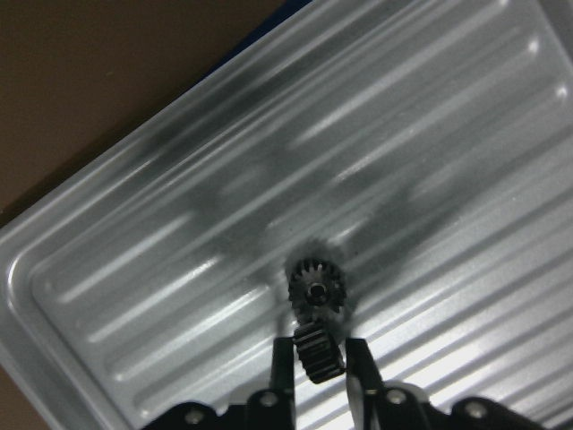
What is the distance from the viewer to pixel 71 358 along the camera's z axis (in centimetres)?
17.1

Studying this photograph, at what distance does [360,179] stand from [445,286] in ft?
0.17

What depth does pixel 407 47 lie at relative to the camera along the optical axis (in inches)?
5.81

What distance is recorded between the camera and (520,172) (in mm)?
152

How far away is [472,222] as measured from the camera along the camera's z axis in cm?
15.5

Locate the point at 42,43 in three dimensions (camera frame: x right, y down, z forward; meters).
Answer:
(-0.093, -0.065, 0.157)

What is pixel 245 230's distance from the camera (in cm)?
16.1

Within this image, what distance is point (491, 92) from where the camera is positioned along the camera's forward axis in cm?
14.8

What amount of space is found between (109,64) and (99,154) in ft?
0.11

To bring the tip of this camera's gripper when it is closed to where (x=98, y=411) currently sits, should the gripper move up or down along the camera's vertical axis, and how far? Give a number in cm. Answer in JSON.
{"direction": "down", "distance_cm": 2.5}

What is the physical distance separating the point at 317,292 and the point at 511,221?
0.08 m

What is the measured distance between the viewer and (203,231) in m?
0.16

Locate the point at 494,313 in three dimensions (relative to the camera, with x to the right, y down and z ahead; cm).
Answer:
(7.9, 3.8, 16.0)

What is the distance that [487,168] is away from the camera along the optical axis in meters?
0.15

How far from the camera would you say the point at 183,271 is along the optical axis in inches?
6.48

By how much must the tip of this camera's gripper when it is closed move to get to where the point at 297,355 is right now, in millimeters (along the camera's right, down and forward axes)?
(-8, -2, 7)

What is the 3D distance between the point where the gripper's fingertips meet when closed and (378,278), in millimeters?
40

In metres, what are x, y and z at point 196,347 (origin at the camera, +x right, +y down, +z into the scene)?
(-0.037, 0.054, 0.169)

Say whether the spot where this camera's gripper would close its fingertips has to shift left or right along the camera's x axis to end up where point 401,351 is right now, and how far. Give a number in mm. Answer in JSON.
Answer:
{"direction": "right", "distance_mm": 33}

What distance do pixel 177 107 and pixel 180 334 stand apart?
0.09m
